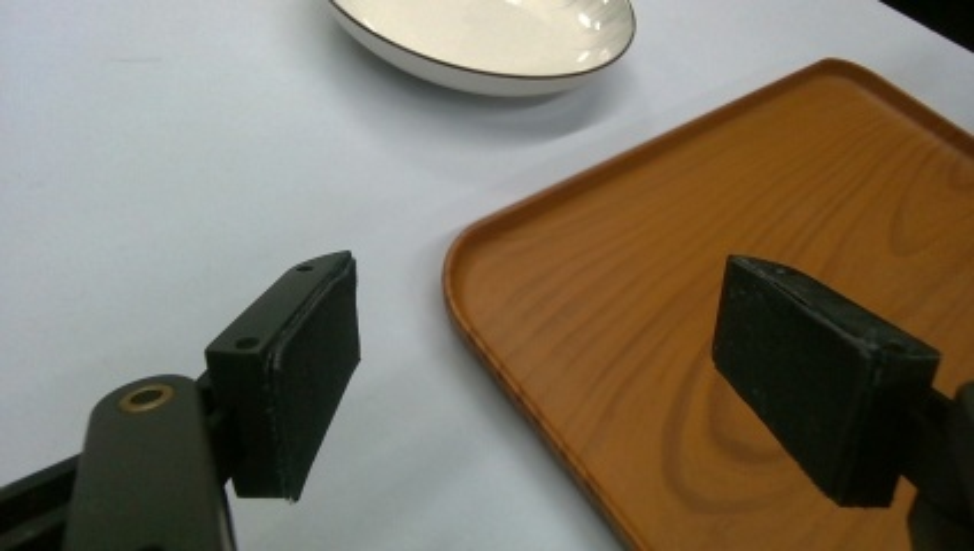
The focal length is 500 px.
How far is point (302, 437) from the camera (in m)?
0.07
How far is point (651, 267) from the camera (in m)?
0.21
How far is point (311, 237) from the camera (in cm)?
19.2
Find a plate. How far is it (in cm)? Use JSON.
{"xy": [485, 47], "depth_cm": 28.4}
